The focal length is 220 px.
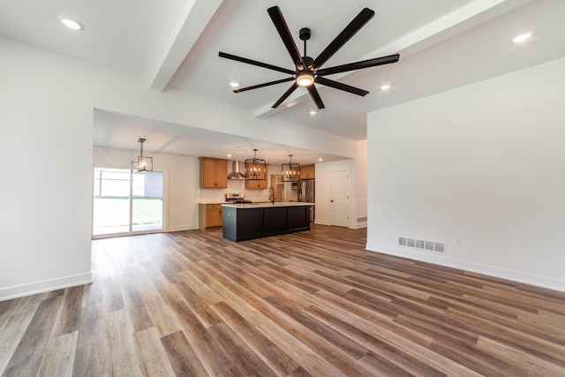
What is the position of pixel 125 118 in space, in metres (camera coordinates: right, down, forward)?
(-2.66, -1.18, 3.75)

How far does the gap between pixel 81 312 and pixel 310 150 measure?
221 inches

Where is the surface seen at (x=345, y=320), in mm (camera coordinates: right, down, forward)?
(644, 1343, 2258)

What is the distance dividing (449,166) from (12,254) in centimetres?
657

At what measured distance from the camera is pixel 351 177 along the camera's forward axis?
8.21 m

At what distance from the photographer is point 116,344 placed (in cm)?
189

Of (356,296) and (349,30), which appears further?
(356,296)

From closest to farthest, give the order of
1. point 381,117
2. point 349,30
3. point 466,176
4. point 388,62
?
point 349,30
point 388,62
point 466,176
point 381,117

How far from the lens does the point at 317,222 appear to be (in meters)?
9.41

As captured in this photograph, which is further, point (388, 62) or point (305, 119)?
point (305, 119)

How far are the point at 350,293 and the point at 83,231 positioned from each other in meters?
3.79

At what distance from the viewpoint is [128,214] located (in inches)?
269

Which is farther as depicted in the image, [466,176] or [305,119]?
[305,119]

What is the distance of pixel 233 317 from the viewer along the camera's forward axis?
231 centimetres

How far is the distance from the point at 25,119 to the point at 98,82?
100cm

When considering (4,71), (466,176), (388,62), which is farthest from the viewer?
(466,176)

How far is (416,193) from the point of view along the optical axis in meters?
4.34

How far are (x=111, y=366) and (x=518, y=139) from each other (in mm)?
5511

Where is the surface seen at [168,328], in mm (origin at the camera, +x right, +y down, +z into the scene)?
(-1091, 1340, 2111)

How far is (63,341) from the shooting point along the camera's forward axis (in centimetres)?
193

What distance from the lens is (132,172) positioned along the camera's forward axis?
22.8ft

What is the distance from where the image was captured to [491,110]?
140 inches

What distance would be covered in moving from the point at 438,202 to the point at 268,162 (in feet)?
21.4
